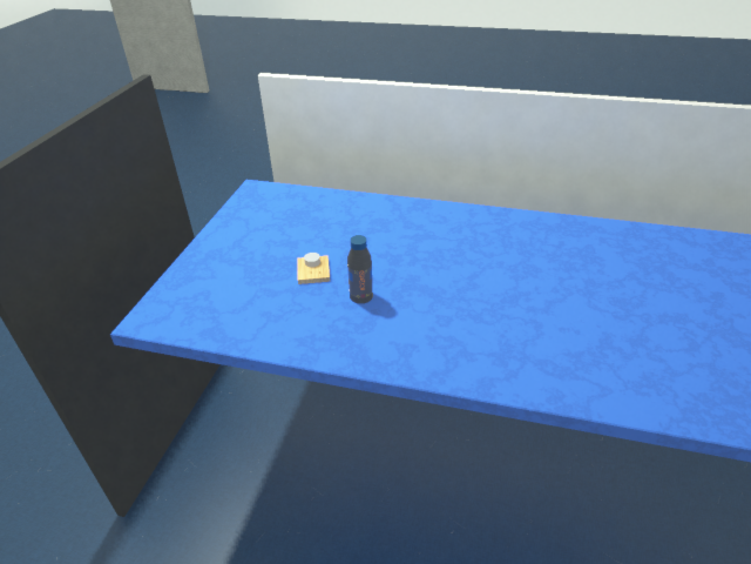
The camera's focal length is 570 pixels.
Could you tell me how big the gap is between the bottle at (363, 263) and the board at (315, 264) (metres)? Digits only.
0.056

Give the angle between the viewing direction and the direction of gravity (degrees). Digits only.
51

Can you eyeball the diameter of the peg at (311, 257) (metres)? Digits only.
0.032

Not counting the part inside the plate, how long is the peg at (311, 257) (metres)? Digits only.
0.014

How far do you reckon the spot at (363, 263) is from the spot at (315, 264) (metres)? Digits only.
0.164

